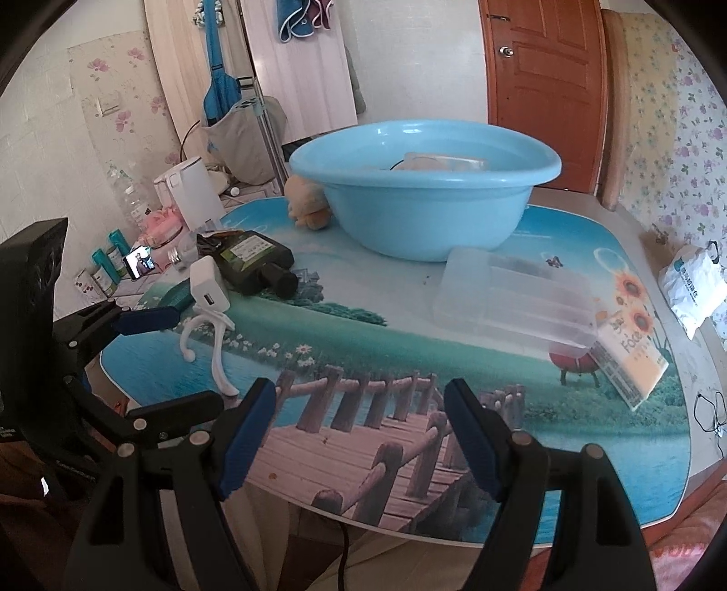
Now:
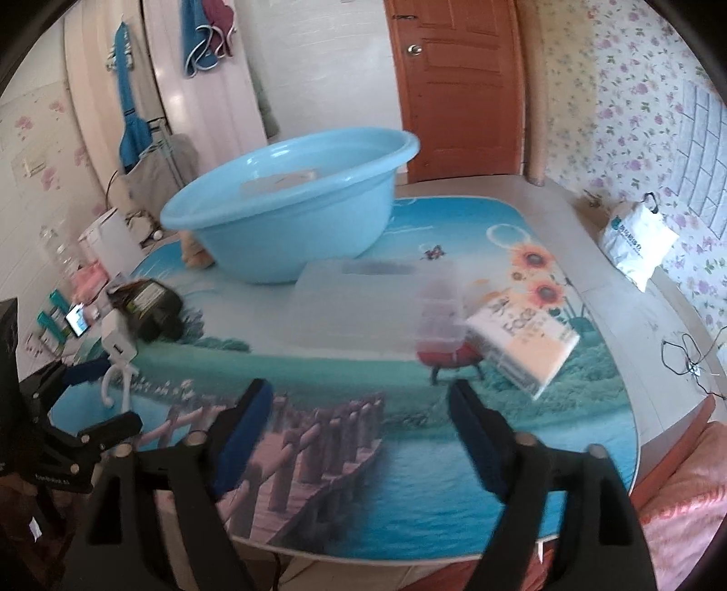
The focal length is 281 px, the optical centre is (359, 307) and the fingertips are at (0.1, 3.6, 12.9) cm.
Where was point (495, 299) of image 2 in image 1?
[613, 318]
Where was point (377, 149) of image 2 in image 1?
[521, 157]
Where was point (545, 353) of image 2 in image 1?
[648, 373]
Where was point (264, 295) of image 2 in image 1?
[396, 270]
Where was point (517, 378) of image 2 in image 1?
[625, 390]
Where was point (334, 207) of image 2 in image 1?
[485, 201]
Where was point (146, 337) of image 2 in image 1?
[246, 291]
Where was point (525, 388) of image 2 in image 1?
[628, 400]
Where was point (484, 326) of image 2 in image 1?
[608, 339]
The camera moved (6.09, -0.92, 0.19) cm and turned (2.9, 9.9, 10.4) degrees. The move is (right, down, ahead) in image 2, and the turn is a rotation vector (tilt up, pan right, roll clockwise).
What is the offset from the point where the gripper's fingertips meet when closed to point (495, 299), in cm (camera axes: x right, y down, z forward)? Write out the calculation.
In image 1: (613, 318)
Lens distortion: too large to triangulate
Estimated depth ~ 14.8 cm
Right of the camera ~ 7.9 cm
Down from the camera ~ -0.4 cm
Offset = (right, down, depth) - fingertips = (7.9, -0.4, 14.8) - (0.1, 3.6, 12.9) = (7.8, -4.0, 1.9) cm
Between the fingers? no
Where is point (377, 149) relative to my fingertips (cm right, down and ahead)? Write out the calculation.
In image 1: (521, 157)
Lens distortion: too large to triangulate
Estimated depth ~ 25.0 cm
Right of the camera ~ 1.8 cm
Down from the camera ~ -15.9 cm
Offset = (right, down, depth) - fingertips = (1.8, -15.9, 25.0) - (0.1, 3.6, 12.9) = (1.7, -19.5, 12.1) cm
Between the fingers? no
